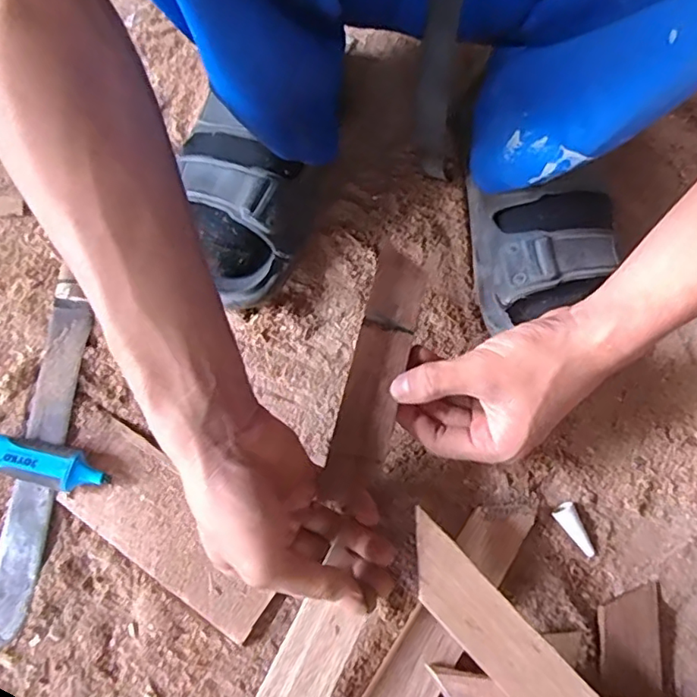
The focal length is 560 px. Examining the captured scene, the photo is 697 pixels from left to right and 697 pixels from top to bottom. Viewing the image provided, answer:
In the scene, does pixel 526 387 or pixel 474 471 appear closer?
pixel 526 387

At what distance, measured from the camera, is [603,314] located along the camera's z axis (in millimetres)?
316

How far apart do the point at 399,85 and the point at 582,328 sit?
31.8 centimetres

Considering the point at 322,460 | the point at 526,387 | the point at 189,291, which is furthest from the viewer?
the point at 322,460

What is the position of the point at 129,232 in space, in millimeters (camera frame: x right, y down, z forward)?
(-109, -58, 274)

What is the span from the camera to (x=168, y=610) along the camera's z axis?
13.67 inches

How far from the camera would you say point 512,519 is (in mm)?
377

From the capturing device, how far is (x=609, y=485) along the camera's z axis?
401 millimetres

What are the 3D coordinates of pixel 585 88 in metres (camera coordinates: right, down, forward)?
(0.128, -0.140, 0.303)

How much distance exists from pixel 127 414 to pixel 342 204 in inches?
9.40

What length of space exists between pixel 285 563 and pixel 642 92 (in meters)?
0.289

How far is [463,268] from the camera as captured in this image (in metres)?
0.453

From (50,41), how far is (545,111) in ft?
0.906

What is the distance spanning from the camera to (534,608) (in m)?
0.371

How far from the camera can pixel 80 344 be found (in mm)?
412

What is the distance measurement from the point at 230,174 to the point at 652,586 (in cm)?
41.4

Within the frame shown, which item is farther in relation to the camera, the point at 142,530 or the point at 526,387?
the point at 142,530

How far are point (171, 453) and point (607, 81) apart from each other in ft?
0.949

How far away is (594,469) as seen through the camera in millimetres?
406

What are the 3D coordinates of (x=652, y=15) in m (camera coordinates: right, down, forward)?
(0.130, -0.143, 0.241)

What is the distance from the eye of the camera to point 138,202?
0.278m

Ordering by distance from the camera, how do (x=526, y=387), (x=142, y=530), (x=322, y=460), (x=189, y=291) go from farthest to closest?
(x=322, y=460), (x=142, y=530), (x=526, y=387), (x=189, y=291)

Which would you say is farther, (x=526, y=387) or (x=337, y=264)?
(x=337, y=264)
